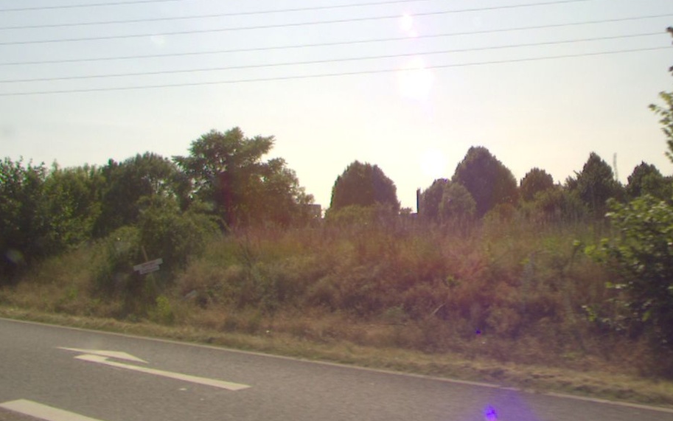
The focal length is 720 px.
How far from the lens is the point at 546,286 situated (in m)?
11.2

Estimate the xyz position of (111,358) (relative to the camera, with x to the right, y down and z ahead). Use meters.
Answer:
(-2.91, 1.88, 10.07)

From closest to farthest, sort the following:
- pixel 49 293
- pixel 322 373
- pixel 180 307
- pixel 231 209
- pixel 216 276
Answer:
pixel 322 373 → pixel 180 307 → pixel 216 276 → pixel 49 293 → pixel 231 209

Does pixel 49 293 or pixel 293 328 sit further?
pixel 49 293

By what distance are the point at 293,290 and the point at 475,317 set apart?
4.93m

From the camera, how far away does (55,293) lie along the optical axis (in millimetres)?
20866

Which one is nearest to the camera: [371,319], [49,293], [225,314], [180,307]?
[371,319]

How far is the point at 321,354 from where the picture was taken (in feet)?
32.3

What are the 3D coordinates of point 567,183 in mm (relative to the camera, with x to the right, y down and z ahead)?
(23261, -2727, 70548)

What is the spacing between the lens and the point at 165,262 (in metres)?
19.6

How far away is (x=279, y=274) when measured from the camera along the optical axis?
15.7m

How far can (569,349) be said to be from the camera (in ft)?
31.6

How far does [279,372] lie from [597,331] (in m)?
4.55

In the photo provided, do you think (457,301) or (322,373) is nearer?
(322,373)

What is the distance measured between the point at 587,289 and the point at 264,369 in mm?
5233

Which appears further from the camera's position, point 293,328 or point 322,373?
point 293,328

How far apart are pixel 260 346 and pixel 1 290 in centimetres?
1390

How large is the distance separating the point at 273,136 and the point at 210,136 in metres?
5.21

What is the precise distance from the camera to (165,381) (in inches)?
326

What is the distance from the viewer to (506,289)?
1154 cm

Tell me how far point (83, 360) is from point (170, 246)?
33.1ft

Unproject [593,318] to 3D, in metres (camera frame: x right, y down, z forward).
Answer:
(3.60, 1.46, 9.72)

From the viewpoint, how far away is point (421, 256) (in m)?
13.9
